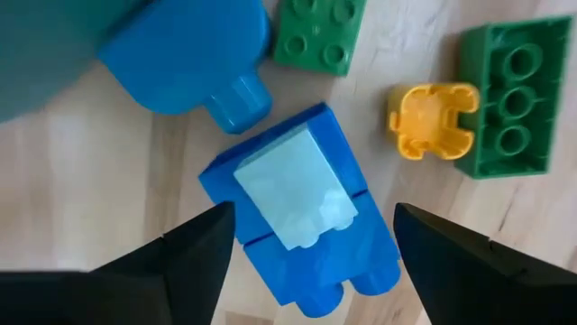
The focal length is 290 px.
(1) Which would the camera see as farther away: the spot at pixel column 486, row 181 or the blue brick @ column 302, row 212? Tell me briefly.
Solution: Farther: the spot at pixel column 486, row 181
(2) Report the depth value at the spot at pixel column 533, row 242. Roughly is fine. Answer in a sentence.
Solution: Its depth is about 17 cm.
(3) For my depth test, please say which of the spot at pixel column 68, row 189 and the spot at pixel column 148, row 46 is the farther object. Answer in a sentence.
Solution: The spot at pixel column 68, row 189 is the more distant one.
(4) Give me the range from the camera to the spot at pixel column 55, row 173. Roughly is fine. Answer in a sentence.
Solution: Its depth is about 16 cm.
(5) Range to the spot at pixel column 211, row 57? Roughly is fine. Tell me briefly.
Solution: 11 cm or so.
